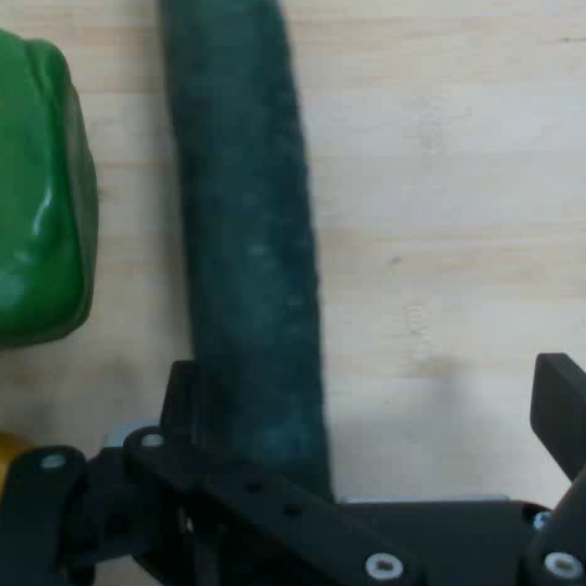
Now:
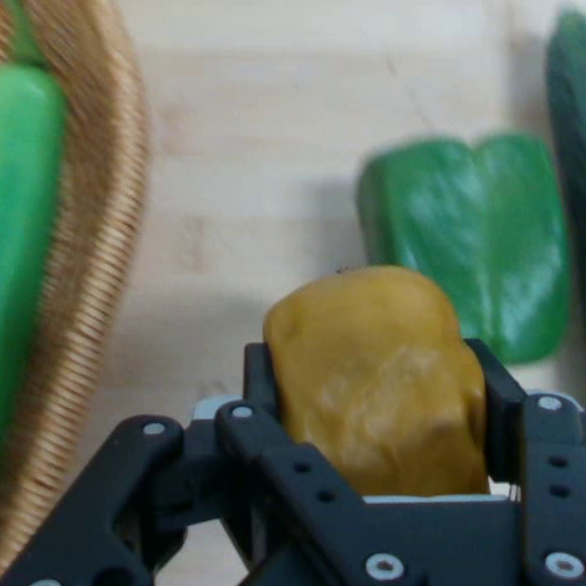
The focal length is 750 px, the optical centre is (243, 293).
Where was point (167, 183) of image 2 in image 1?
out of view
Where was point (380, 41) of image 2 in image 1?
out of view
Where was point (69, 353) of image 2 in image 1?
out of view
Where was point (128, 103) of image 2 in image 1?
out of view
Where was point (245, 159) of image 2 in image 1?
out of view
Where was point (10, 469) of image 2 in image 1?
out of view
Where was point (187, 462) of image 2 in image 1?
moved
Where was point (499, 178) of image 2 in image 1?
out of view
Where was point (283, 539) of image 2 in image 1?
on the gripper
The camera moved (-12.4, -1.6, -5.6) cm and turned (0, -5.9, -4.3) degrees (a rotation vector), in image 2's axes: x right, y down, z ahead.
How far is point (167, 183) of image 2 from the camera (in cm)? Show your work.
In image 1: out of view, so can't triangulate
Depth by eye ≈ 32.0 cm
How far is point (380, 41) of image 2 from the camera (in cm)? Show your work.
In image 1: out of view, so can't triangulate
Depth by eye ≈ 32.4 cm
